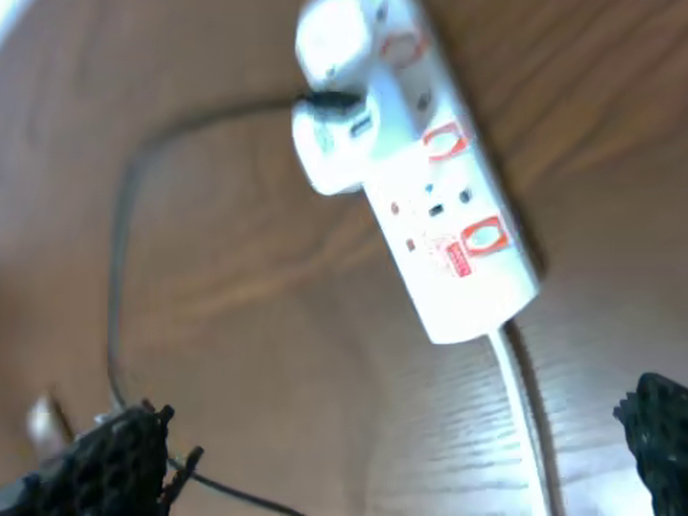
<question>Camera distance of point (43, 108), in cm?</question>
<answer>47.9 cm</answer>
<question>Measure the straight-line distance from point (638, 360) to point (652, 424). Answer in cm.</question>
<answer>19.0 cm</answer>
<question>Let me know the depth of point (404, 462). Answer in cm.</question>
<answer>32.3 cm</answer>
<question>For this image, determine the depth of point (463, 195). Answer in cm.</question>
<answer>24.9 cm</answer>
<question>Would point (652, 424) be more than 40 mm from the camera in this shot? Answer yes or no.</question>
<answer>yes</answer>
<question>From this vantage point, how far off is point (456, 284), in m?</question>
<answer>0.259 m</answer>
